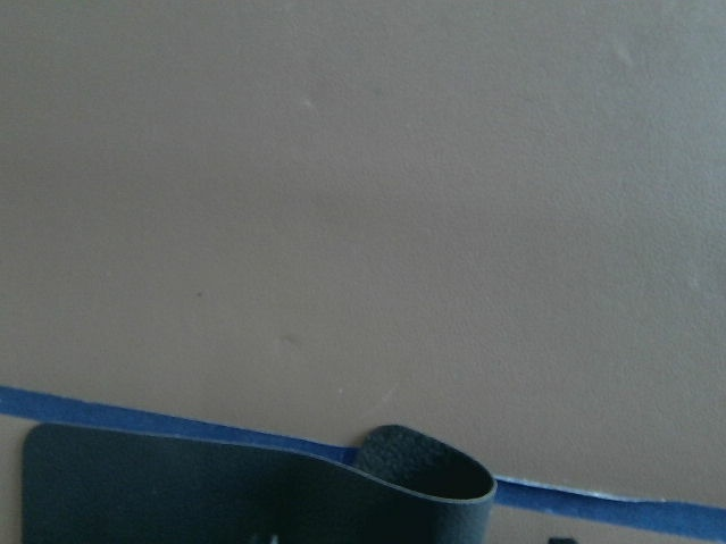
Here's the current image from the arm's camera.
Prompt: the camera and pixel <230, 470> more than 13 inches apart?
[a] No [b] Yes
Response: [a] No

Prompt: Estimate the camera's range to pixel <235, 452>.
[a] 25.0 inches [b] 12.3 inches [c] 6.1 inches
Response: [c] 6.1 inches

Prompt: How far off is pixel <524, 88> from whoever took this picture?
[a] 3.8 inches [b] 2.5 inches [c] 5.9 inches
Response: [c] 5.9 inches

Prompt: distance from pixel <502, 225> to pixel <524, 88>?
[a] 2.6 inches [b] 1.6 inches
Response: [b] 1.6 inches

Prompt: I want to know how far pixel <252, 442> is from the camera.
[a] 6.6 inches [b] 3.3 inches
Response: [a] 6.6 inches

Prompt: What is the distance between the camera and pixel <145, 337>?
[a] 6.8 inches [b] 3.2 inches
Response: [a] 6.8 inches

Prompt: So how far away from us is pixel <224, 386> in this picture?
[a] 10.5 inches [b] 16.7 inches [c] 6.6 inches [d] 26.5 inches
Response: [c] 6.6 inches

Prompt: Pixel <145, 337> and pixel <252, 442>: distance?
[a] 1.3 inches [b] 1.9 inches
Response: [b] 1.9 inches

